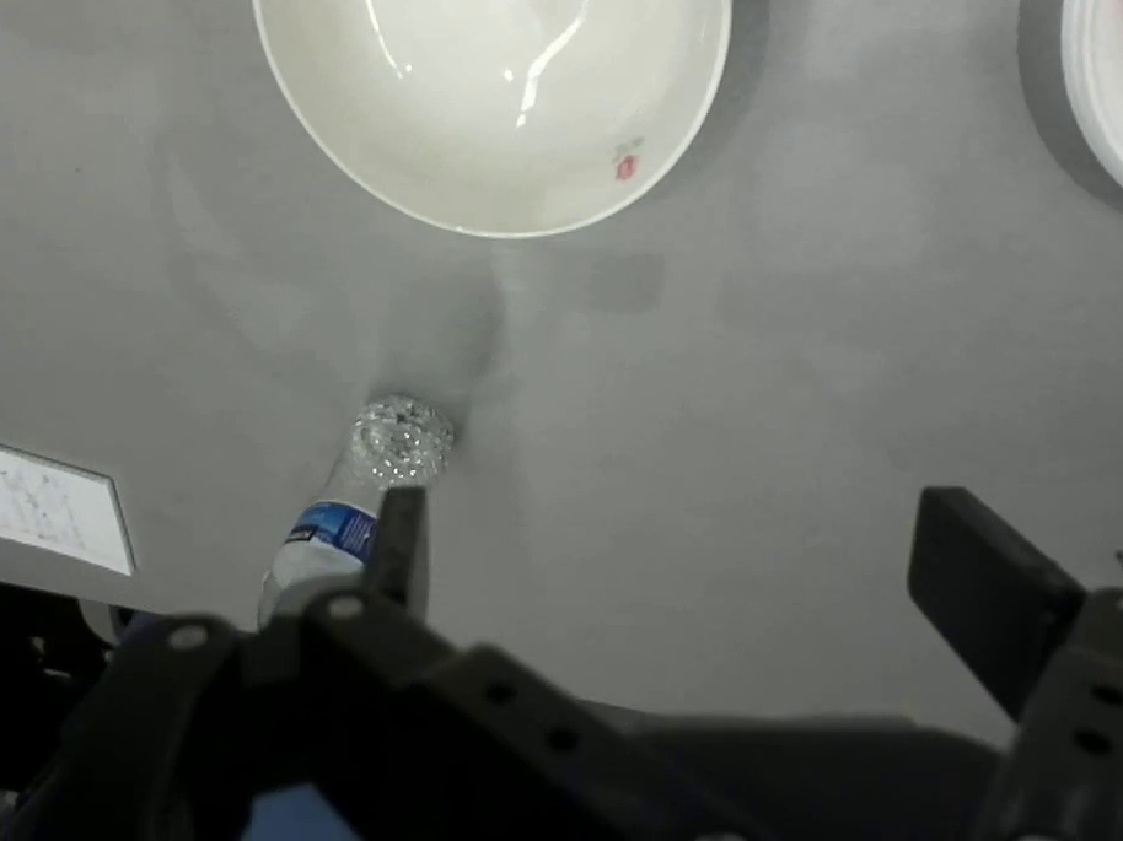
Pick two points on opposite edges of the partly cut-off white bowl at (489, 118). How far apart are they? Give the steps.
Actual size ≈ 16.9 cm
Edge pixels: (285, 97), (713, 97)
Size in the image = 713 − 285 = 428 px
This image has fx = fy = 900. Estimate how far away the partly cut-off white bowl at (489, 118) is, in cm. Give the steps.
Depth = focal length × actual size ÷ size in the image = 900 × 16.9 ÷ 428 = 35.5 cm
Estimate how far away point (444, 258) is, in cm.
48.7
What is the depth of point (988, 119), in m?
0.37
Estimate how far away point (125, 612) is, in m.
1.03
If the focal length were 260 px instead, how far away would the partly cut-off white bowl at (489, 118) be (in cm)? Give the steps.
Depth = focal length × actual size ÷ size in the image = 260 × 16.9 ÷ 428 = 10.3 cm
